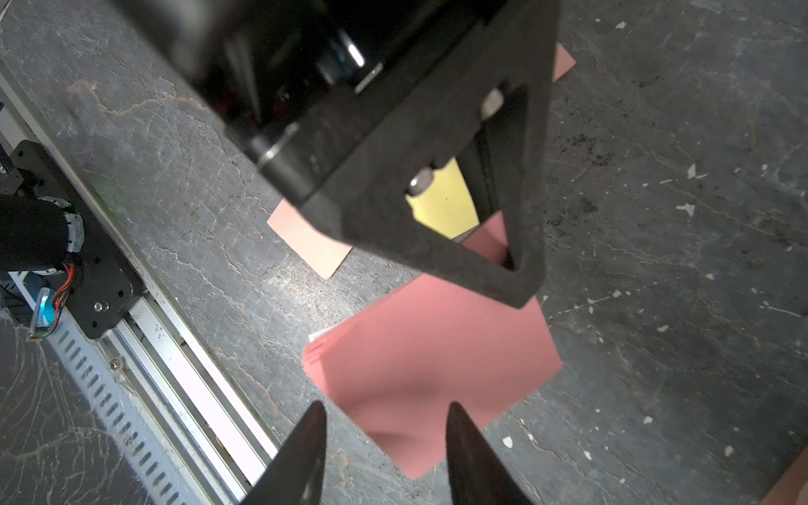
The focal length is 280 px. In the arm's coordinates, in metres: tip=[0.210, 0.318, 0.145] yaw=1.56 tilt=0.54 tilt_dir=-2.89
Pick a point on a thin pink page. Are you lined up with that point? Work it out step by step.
Thin pink page: pixel (436, 346)
Where the gripper would land: (391, 414)
Gap right in the image ≈ 0.015 m
Gap up in the image ≈ 0.022 m
Image right, in the arm's axes = (cos(yaw), sin(yaw)) = (cos(1.56), sin(1.56)) = (0.011, 1.000)
Image up, in the arm's axes = (-sin(yaw), cos(yaw)) = (-1.000, 0.011)
Move = gap right × image right + gap up × image up = 0.015 × (0.011, 1.000) + 0.022 × (-1.000, 0.011) = (-0.022, 0.015) m
Goal = tip + move = (0.210, 0.318) + (-0.022, 0.015) = (0.188, 0.333) m
Distance to move = √((-0.022)² + 0.015²) = 0.027 m
Lined up (within 0.02 m)? 0.027 ≥ 0.02, so no
